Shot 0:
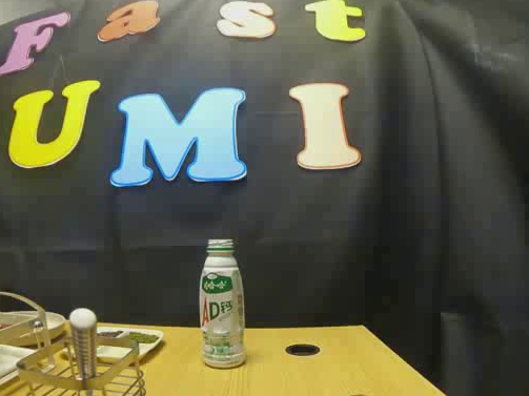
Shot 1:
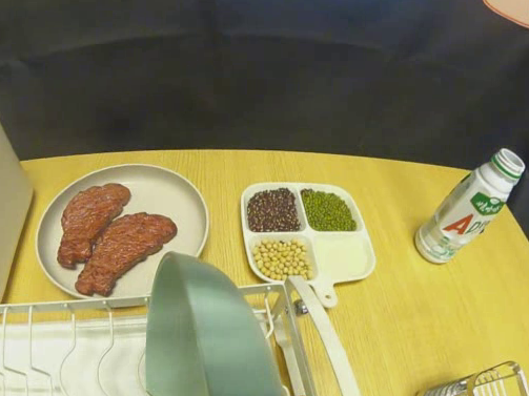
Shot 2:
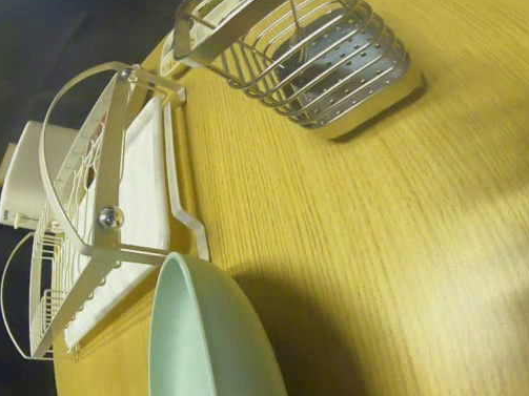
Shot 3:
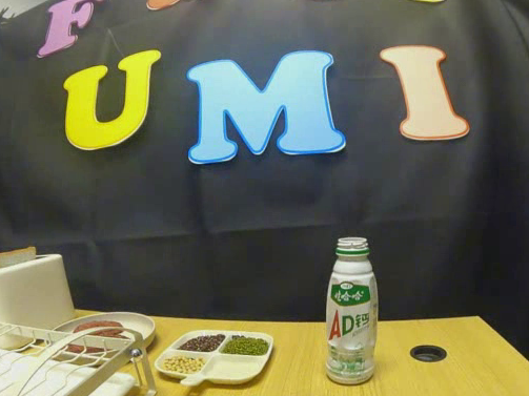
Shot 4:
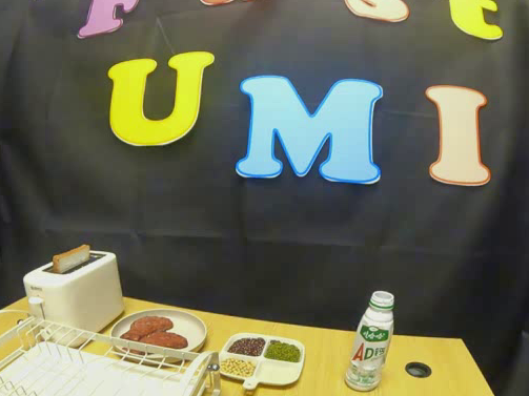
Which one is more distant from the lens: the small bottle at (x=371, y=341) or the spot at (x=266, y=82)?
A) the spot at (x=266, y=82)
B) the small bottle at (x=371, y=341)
A

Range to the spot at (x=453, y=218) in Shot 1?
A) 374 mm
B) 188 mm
A

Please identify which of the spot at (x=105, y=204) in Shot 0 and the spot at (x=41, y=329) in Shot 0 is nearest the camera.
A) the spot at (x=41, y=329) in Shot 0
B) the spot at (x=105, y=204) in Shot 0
A

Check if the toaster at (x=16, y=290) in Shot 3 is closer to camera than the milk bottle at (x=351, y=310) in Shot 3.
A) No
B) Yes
A

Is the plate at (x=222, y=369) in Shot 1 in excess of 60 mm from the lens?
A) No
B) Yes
B

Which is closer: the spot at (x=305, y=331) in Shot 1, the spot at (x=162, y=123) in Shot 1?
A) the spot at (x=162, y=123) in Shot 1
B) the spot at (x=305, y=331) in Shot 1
B

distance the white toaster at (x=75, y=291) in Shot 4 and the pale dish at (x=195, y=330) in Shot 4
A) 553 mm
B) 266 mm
B

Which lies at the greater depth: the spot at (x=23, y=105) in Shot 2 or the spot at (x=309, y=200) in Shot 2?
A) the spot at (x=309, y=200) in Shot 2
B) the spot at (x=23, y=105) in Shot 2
B

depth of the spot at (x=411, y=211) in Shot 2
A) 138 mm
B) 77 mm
A

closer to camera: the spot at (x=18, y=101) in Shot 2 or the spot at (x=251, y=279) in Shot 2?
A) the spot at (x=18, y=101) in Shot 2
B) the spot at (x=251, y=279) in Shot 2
B

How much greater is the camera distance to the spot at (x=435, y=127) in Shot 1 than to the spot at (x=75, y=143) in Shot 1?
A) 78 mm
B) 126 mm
B

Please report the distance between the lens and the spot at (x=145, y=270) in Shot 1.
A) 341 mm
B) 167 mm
A

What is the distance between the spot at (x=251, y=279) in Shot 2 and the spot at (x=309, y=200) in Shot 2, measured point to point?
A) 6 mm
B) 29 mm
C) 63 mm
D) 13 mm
C

